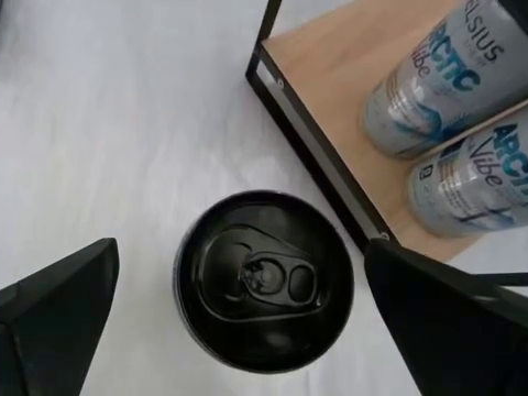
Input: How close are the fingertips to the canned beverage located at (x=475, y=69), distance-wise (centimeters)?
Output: 14.5 centimeters
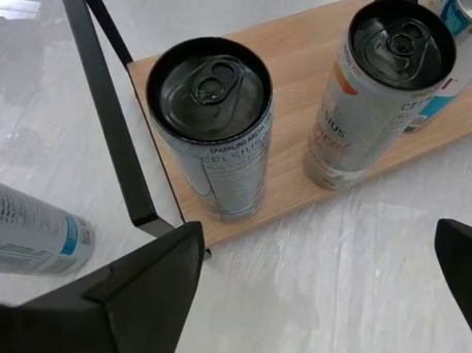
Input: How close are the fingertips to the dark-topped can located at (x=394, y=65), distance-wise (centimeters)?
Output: 10.1 centimeters
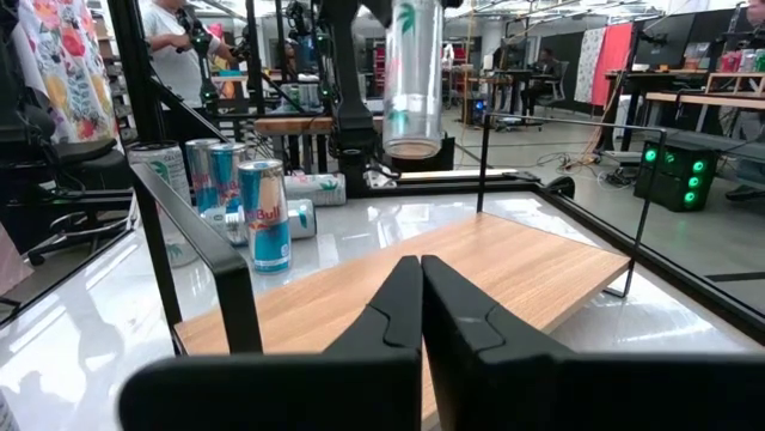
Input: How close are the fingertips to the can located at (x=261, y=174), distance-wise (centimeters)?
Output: 38.2 centimeters
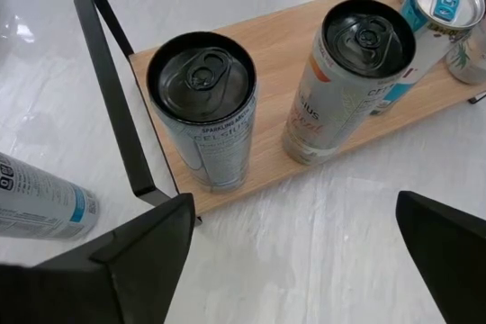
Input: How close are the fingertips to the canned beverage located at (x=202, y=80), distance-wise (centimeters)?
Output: 8.3 centimeters
